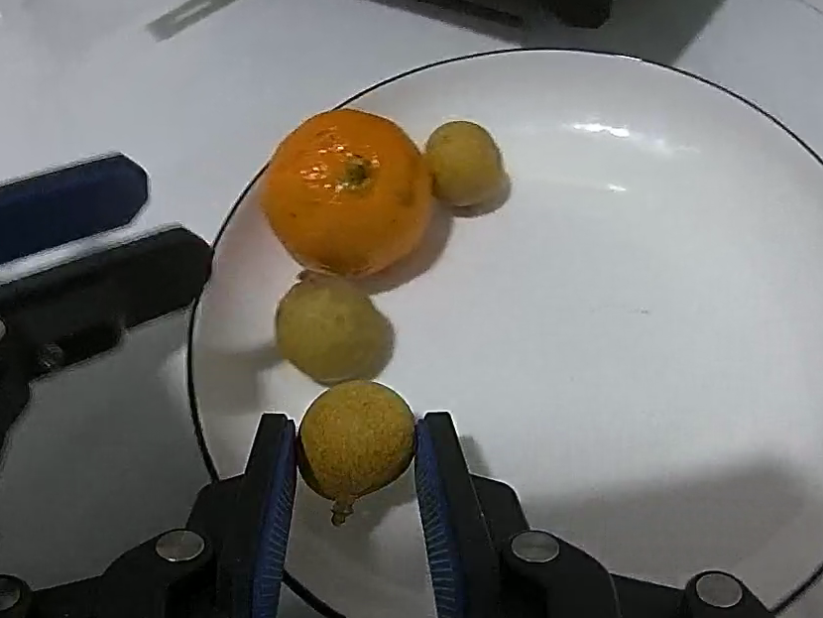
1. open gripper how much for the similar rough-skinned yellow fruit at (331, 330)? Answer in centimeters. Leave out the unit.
3.1
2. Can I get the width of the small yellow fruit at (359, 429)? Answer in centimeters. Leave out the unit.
2.5
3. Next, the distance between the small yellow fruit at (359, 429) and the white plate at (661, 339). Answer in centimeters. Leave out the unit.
8.4
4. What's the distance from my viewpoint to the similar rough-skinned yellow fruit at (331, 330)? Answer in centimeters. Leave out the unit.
14.2
